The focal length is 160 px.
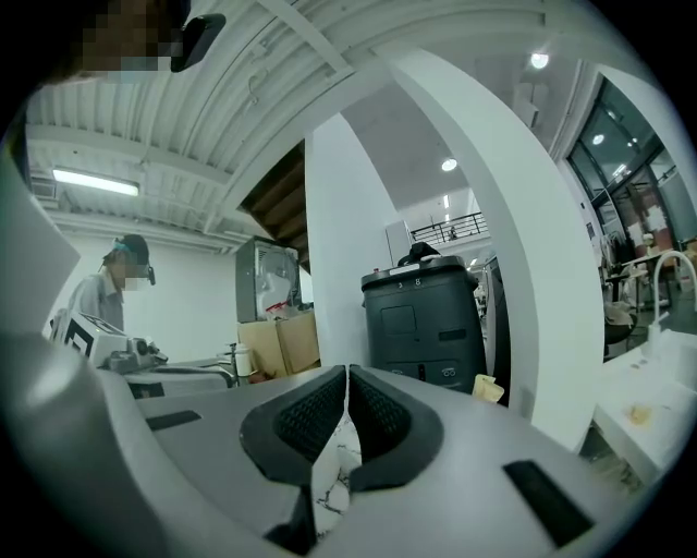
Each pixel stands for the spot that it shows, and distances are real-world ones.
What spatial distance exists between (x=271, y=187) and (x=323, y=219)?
4.285 feet

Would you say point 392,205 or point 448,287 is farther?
point 392,205

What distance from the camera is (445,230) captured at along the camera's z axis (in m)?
5.76

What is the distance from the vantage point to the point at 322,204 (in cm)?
97.7

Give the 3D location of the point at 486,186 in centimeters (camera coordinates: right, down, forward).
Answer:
(39.4, -27.3, 35.3)

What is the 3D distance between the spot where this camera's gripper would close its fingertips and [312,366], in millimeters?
804

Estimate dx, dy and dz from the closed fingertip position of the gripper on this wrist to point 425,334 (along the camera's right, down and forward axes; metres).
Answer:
(0.324, 0.167, 0.529)

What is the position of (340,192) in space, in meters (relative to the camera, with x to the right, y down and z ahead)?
(-0.073, -0.714, 1.220)

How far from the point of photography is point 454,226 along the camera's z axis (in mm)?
5442

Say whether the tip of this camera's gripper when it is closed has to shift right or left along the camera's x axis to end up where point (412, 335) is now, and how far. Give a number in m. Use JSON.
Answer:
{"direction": "right", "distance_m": 0.276}

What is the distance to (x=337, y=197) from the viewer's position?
3.812ft

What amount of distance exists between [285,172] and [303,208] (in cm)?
53.2

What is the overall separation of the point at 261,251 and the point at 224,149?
1.20 meters

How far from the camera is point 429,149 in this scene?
386.9cm

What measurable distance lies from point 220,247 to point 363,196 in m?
2.64

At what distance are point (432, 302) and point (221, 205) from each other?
245.3cm

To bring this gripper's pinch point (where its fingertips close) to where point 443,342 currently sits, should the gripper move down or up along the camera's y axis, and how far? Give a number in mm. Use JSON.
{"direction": "down", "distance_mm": 198}

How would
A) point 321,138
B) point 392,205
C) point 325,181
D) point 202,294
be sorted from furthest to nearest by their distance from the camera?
1. point 392,205
2. point 202,294
3. point 321,138
4. point 325,181

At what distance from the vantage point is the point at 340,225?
111.2 cm

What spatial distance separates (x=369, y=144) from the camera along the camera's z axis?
3848 millimetres

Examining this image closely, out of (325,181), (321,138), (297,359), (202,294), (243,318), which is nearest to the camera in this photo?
(297,359)

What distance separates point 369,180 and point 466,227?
5.17 meters

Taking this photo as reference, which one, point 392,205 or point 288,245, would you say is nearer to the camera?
point 288,245

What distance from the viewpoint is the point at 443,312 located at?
2.015ft

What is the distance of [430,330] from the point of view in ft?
2.06

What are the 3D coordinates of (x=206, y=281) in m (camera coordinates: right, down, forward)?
(-2.636, 0.004, 2.469)

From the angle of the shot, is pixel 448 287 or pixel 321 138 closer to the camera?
pixel 448 287
